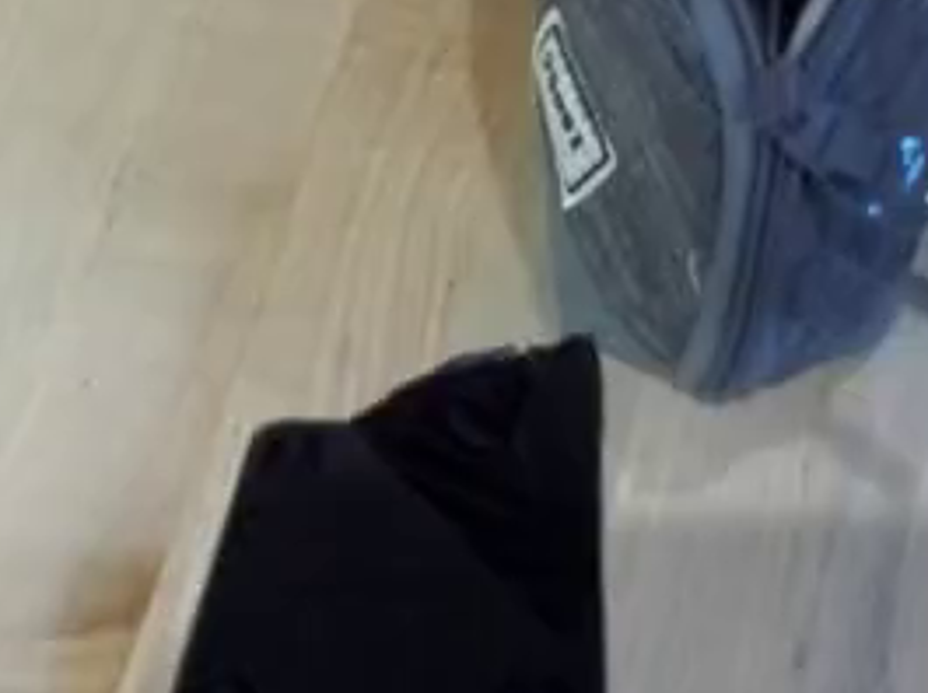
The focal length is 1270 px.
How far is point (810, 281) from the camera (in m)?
0.239
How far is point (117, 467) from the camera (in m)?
0.285
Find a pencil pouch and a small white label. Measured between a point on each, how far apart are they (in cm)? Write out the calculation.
Pencil pouch: pixel (751, 187), depth: about 21.8 cm
Small white label: pixel (572, 127), depth: about 25.9 cm
Difference in the image plane: about 3.5 cm
Depth difference = 25.9 - 21.8 = 4.1 cm
Distance = sqrt(difference in the image plane^2 + depth difference^2) = sqrt(3.5^2 + 4.1^2) = 5.4 cm
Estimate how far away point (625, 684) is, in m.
0.269
